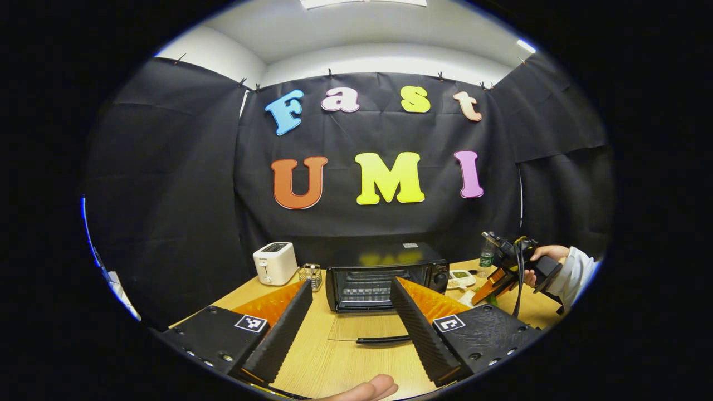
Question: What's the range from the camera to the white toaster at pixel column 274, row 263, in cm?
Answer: 56 cm

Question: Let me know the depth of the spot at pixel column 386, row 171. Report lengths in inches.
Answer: 33 in

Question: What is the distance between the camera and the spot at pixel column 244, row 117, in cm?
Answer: 82 cm

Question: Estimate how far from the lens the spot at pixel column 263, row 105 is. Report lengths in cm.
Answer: 86 cm

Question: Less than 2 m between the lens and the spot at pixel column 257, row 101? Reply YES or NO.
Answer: YES

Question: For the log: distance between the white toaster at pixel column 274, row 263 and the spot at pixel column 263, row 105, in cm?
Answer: 105 cm

